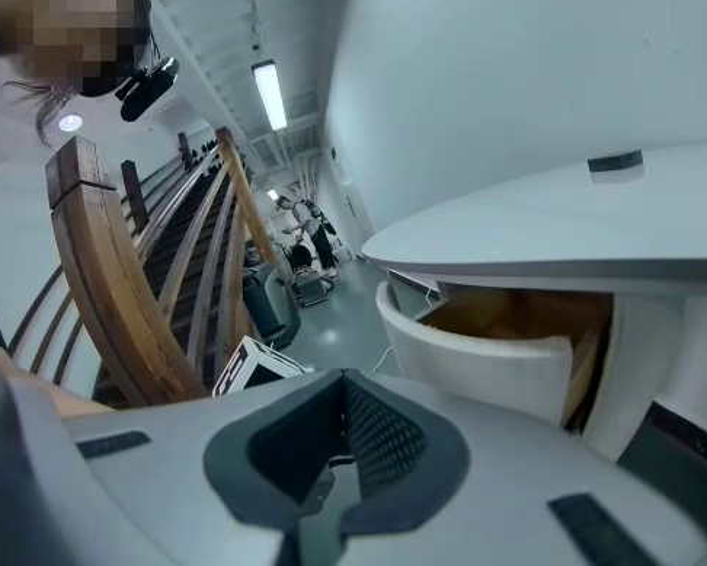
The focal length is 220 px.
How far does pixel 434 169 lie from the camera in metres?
1.037

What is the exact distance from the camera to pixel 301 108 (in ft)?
7.853

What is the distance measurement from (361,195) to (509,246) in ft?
8.266

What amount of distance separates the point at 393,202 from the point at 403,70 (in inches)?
39.75

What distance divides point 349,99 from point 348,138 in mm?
483

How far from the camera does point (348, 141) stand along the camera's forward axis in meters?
2.008

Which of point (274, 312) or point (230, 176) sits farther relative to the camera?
point (230, 176)

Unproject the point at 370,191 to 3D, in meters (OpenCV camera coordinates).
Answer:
(0.176, -0.932, 2.120)

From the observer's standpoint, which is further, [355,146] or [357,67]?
[355,146]

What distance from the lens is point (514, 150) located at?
566mm

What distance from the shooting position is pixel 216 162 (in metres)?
4.723

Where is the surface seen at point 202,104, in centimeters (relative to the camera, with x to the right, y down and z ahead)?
(-143.1, -168.2, 143.2)

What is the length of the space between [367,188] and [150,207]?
290.0cm

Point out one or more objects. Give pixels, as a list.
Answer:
- partly open drawer [480,354]

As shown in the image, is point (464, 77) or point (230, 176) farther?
point (230, 176)

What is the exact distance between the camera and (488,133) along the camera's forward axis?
0.623 metres

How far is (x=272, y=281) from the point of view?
73.98 inches

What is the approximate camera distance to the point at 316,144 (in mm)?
3377
